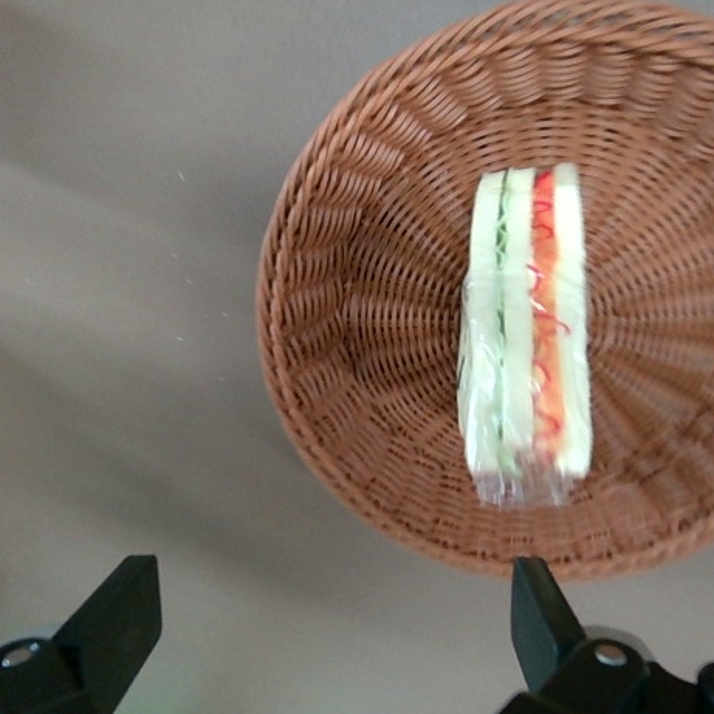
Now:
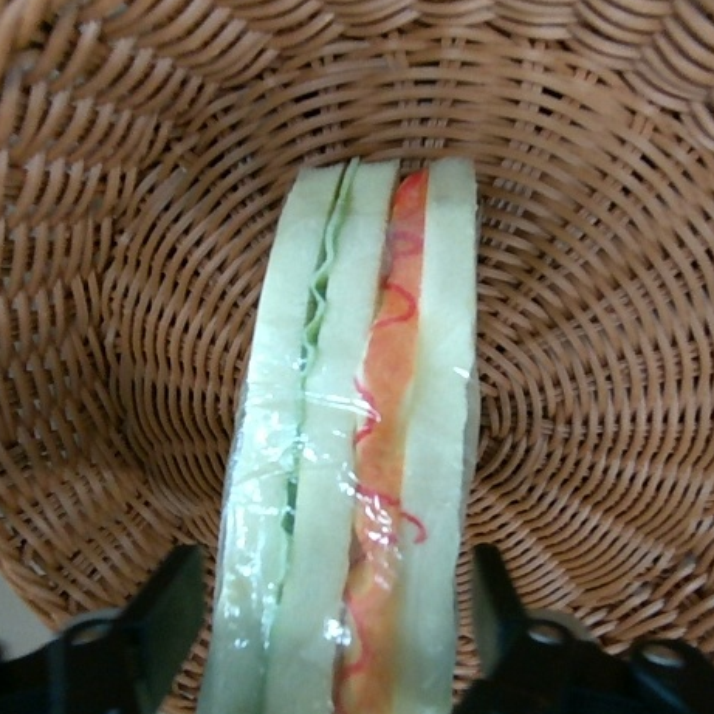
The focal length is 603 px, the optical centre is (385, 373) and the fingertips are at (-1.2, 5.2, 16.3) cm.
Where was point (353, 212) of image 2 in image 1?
[514, 192]
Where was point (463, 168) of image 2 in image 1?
[571, 167]
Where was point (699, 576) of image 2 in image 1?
out of view
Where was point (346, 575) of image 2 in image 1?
[533, 350]
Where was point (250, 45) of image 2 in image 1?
[455, 113]
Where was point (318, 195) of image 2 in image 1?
[494, 185]
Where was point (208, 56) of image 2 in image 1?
[435, 119]
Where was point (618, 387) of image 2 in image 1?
[656, 293]
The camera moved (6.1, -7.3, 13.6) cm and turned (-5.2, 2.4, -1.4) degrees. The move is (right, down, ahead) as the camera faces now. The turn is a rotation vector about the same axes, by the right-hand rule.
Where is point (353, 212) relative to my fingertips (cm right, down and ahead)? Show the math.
Same point in image 1: (514, 192)
Lens distortion: small
Without the rotation = (514, 192) rotated by (5.2, -2.4, 1.4) degrees = (497, 135)
Shift in x = 497 - 353 = 144 px
Pixels from centre = 497 - 385 = 112 px
Depth = (focal length × move right - pixels from centre × move ahead) / shift = (603 × 6.1 - 112 × 13.6) / 144 = (3678.3 - 1523.2) / 144 = 2155.1 / 144 = 15.0 cm
Right of the camera = (x - centre x) × depth / focal length = (353 - 385) × 15.0 / 603 = -0.8 cm
Down from the camera = (y - centre y) × depth / focal length = (212 - 373) × 15.0 / 603 = -4.0 cm
From the fingertips = (right, down, depth) - fingertips = (-0.8, -4.0, 15.0) - (-1.2, 5.2, 16.3) = (0.4, -9.2, -1.3) cm
Between the fingers? no
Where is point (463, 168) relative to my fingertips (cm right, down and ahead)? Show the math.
Same point in image 1: (571, 167)
Lens distortion: small
Without the rotation = (571, 167) rotated by (5.2, -2.4, 1.4) degrees = (555, 111)
Shift in x = 555 - 463 = 92 px
Pixels from centre = 555 - 385 = 170 px
Depth = (focal length × move right - pixels from centre × move ahead) / shift = (603 × 6.1 - 170 × 13.6) / 92 = (3678.3 - 2312) / 92 = 1366.3 / 92 = 14.9 cm
Right of the camera = (x - centre x) × depth / focal length = (463 - 385) × 14.9 / 603 = 1.9 cm
Down from the camera = (y - centre y) × depth / focal length = (168 - 373) × 14.9 / 603 = -5.1 cm
From the fingertips = (right, down, depth) - fingertips = (1.9, -5.1, 14.9) - (-1.2, 5.2, 16.3) = (3.1, -10.3, -1.4) cm
Between the fingers? no
